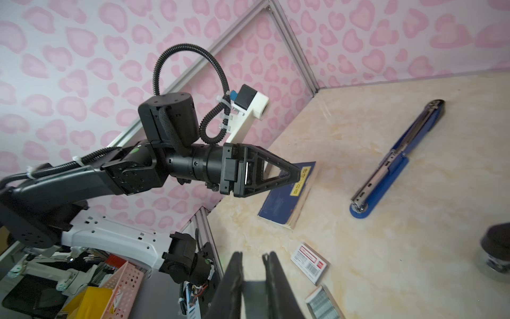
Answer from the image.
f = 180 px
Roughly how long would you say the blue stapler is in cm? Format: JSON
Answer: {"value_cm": 28.9}
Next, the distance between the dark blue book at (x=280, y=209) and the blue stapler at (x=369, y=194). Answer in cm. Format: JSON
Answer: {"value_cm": 20.9}
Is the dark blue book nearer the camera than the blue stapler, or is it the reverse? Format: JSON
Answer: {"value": "blue stapler"}
